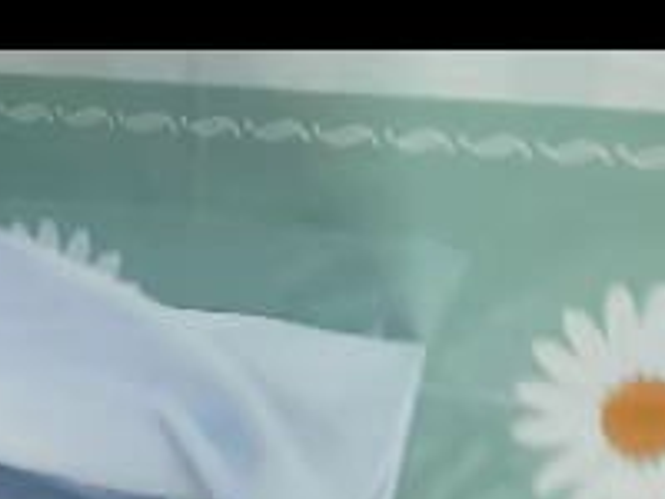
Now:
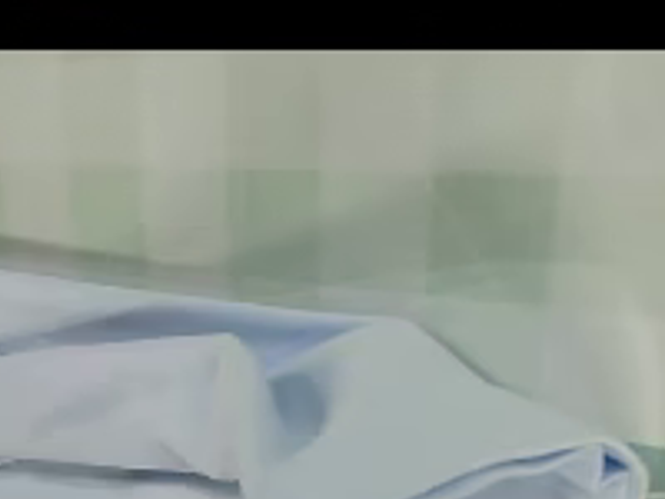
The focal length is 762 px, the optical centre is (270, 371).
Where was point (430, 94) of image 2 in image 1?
out of view
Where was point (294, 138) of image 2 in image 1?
out of view
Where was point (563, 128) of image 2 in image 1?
out of view
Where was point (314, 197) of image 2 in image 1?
out of view
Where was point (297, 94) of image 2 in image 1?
out of view
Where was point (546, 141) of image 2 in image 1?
out of view
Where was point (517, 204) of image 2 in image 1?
out of view
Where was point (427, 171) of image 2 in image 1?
out of view
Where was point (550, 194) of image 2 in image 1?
out of view
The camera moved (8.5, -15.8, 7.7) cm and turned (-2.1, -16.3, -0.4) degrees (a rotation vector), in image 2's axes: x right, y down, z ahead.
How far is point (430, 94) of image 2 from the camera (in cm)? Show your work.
In image 1: out of view, so can't triangulate
Estimated depth ≈ 24.7 cm
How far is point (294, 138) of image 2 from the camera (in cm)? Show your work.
In image 1: out of view, so can't triangulate
Estimated depth ≈ 27.5 cm
